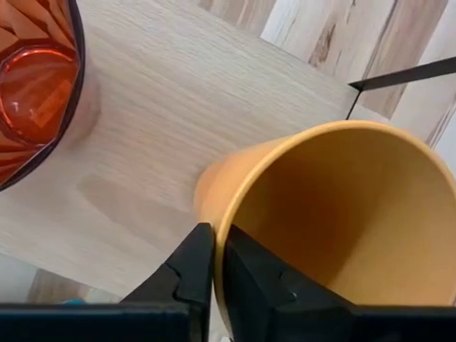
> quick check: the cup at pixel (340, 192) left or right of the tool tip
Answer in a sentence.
The lateral correction needed for the cup at pixel (340, 192) is to the right.
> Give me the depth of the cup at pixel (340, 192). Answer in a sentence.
In camera coordinates, the cup at pixel (340, 192) has a depth of 143 millimeters.
